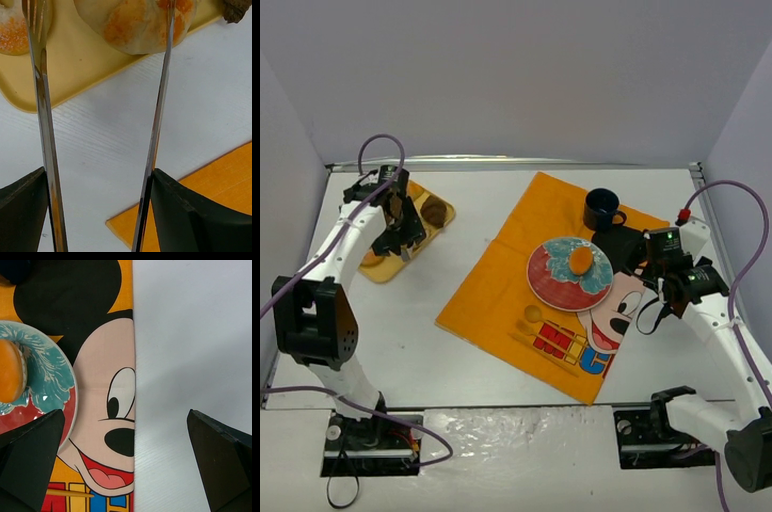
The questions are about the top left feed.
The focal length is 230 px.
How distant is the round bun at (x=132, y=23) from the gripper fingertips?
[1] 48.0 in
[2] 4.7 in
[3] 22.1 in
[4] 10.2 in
2
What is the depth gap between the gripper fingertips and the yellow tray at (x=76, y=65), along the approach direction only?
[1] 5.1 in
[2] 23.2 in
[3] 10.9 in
1
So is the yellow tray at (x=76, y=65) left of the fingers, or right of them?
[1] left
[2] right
1
